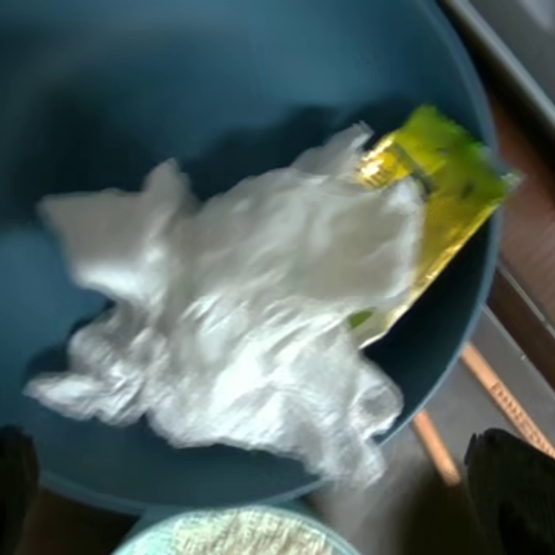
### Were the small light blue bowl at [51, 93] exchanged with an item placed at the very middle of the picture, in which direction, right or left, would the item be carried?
left

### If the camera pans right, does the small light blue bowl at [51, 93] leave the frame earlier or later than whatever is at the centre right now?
earlier

